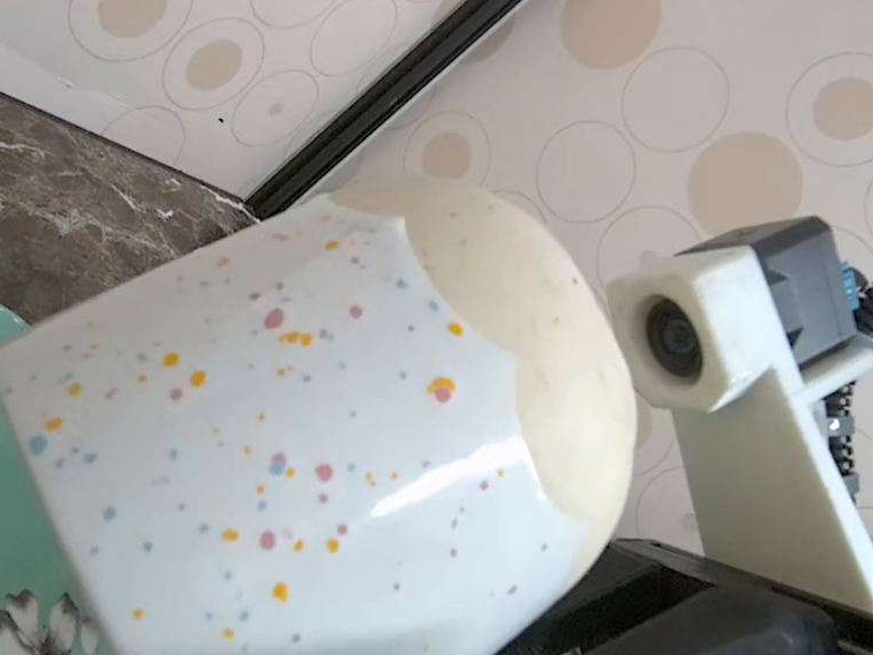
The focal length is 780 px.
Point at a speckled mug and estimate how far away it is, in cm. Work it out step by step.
Location: (324, 430)
Opposite edges: (92, 612), (616, 345)
Span in pixels = sqrt((616 - 92)^2 + (612 - 345)^2) = 588 px
Physical span ≈ 8.6 cm
Distance from the camera = focal length * physical span / span in pixels = 780 * 8.6 / 588 = 11.4 cm
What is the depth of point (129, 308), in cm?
11.7
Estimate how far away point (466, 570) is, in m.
0.12
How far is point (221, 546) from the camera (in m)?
0.10
